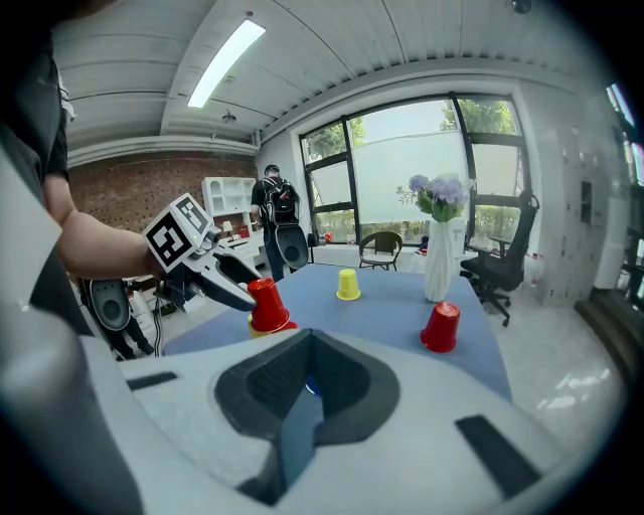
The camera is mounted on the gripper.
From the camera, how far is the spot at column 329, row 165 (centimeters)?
The spot at column 329, row 165 sits about 245.1 centimeters away.
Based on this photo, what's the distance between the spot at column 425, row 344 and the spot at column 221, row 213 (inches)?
Looks like 113.2 inches.
